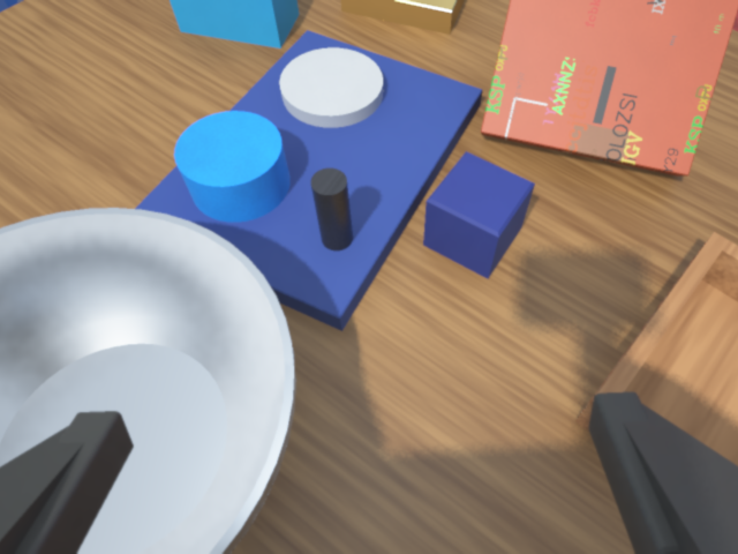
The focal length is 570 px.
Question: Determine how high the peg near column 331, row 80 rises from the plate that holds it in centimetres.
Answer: Approx. 0.7 centimetres

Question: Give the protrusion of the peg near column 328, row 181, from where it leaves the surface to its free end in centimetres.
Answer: Approx. 3.2 centimetres

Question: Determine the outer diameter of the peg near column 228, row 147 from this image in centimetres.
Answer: Approx. 3.9 centimetres

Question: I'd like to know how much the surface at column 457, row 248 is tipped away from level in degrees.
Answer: Approx. 90 deg

